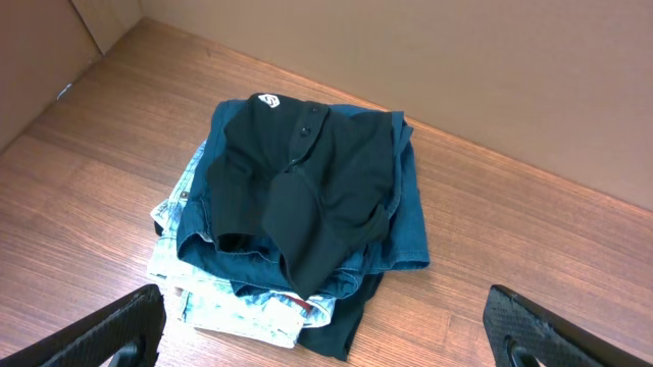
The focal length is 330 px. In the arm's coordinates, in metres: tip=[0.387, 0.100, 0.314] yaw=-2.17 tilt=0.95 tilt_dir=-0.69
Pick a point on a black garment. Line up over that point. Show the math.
Black garment: pixel (300, 173)
Where the gripper would land: (293, 342)
Offset right in the image: about -0.003 m
Offset up in the image: about 0.139 m
Image right, in the arm's axes = (cos(yaw), sin(yaw)) = (cos(-2.17), sin(-2.17)) = (-0.564, -0.826)
Image up, in the arm's axes = (-sin(yaw), cos(yaw)) = (0.826, -0.564)
Move = offset right * image right + offset up * image up = -0.003 * (-0.564, -0.826) + 0.139 * (0.826, -0.564) = (0.117, -0.076) m
Goal = tip + move = (0.387, 0.100) + (0.117, -0.076) = (0.504, 0.024) m
Length of the move = sqrt(0.117^2 + (-0.076)^2) = 0.140 m
Lined up already (within 0.02 m)? 0.140 >= 0.02, so no
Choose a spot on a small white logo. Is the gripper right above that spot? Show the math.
Small white logo: pixel (268, 98)
Where the gripper would land: (293, 342)
Offset right in the image: about -0.044 m
Offset up in the image: about 0.250 m
Image right, in the arm's axes = (cos(yaw), sin(yaw)) = (cos(-2.17), sin(-2.17)) = (-0.564, -0.826)
Image up, in the arm's axes = (-sin(yaw), cos(yaw)) = (0.826, -0.564)
Move = offset right * image right + offset up * image up = -0.044 * (-0.564, -0.826) + 0.250 * (0.826, -0.564) = (0.231, -0.105) m
Goal = tip + move = (0.387, 0.100) + (0.231, -0.105) = (0.618, -0.005) m
Length of the move = sqrt(0.231^2 + (-0.105)^2) = 0.254 m
Lined up (within 0.02 m)? 0.254 >= 0.02, so no
